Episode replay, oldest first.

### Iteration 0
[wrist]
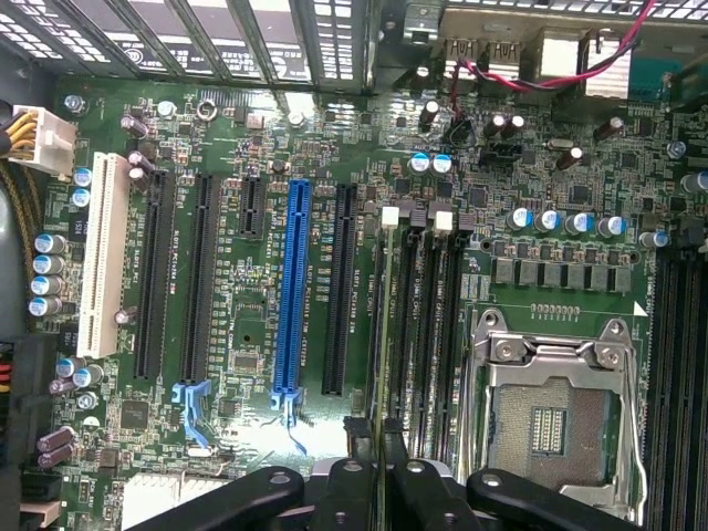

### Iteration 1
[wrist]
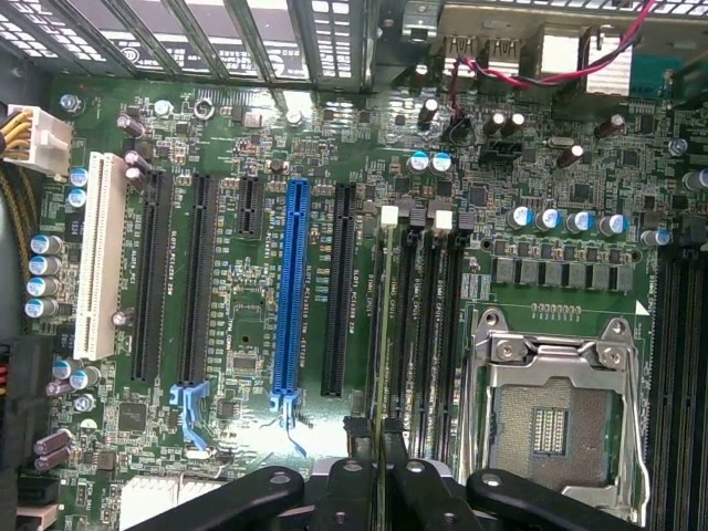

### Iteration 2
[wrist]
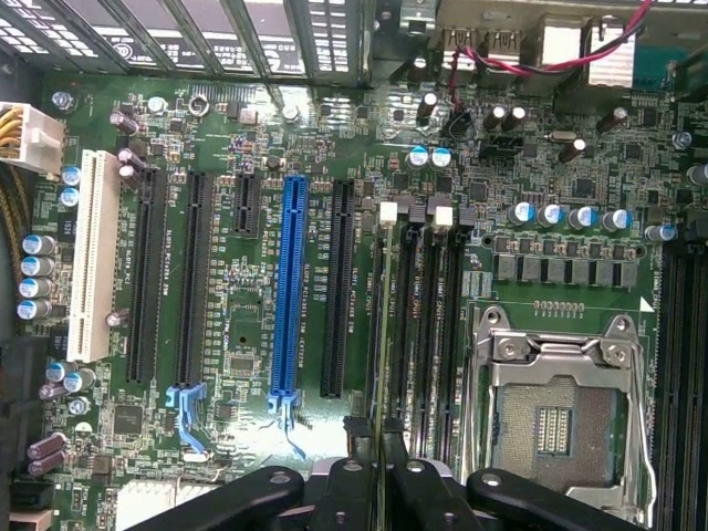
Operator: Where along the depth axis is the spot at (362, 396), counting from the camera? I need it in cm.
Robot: 18.6
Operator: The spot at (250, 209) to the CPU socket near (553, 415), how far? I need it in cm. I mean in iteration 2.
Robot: 15.4
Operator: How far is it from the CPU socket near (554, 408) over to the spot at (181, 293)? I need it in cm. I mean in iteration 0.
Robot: 17.1
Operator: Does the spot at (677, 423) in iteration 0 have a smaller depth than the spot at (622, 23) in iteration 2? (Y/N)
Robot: N
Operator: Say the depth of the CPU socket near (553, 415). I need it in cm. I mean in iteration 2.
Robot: 18.3
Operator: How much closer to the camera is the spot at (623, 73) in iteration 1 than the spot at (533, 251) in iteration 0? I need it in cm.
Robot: 2.9
